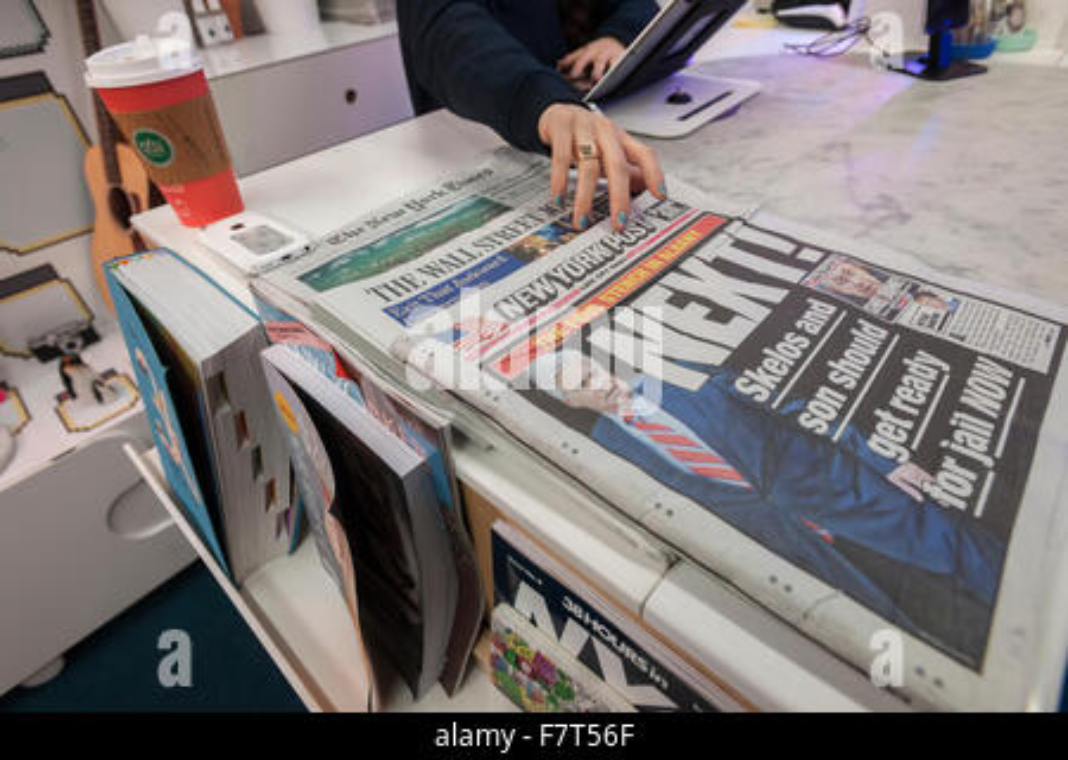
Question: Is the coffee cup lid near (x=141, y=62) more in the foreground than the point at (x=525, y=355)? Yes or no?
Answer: No.

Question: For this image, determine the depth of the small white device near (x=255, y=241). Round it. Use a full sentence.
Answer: From the viewpoint of this photo, the small white device near (x=255, y=241) is 57 cm away.

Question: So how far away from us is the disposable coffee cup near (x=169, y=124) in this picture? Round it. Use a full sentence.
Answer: The estimated depth of the disposable coffee cup near (x=169, y=124) from the camera is 56 cm.

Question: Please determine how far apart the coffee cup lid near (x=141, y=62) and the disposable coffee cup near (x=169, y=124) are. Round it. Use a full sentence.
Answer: The real-world distance between the coffee cup lid near (x=141, y=62) and the disposable coffee cup near (x=169, y=124) is approximately 5 cm.

